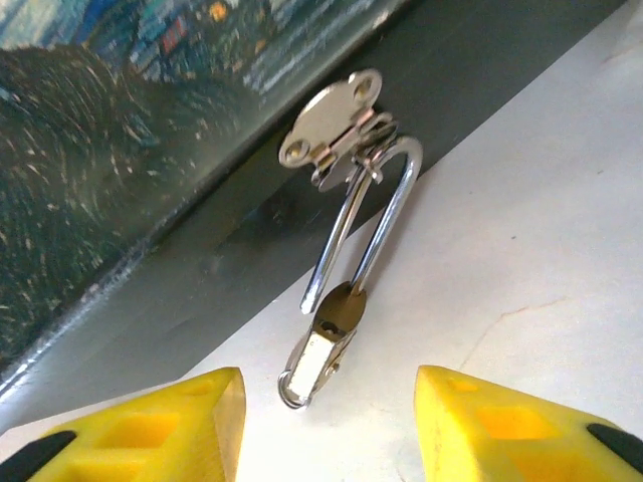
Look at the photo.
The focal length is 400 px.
I'd like the distance from the camera to the surface at <352, 166>. Answer in a sentence.
The distance between the lens and the surface at <352, 166> is 9.0 centimeters.

distance from camera to the surface at <102, 58>? Answer in a sentence.
The surface at <102, 58> lies at roughly 8.3 centimeters from the camera.

depth check: the surface at <265, 226> vs the surface at <618, 336>, which is farther
Answer in a sentence.
Comparing how far the surface at <265, 226> and the surface at <618, 336> are from the camera, the farther is the surface at <618, 336>.

What is the distance between the camera and the surface at <45, 319>? Answer in a sentence.
In this image, the depth of the surface at <45, 319> is roughly 7.7 centimeters.

What's the distance from my viewpoint to the surface at <348, 268>? Answer in a sentence.
The range from the camera to the surface at <348, 268> is 14.7 centimeters.

What's the camera depth reading for the surface at <432, 246>? Answer in a sentence.
The z-distance from the camera to the surface at <432, 246> is 13.9 centimeters.

